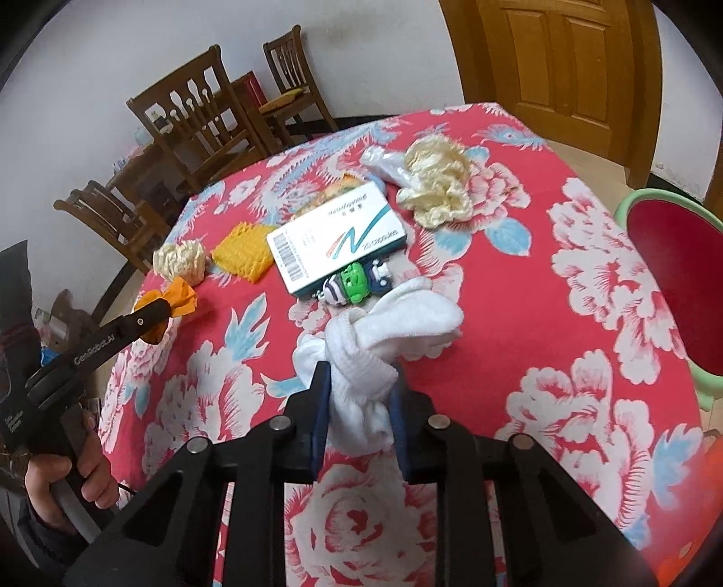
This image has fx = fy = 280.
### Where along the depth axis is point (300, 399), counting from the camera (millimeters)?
Approximately 89 mm.

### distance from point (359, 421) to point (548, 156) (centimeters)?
~29.7 cm

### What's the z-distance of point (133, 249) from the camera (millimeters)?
Close to 1082 mm.

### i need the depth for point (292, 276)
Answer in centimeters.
The depth is 18.4 cm.

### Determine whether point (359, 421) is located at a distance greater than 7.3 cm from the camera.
yes

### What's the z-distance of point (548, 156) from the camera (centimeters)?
21.0 cm from the camera.

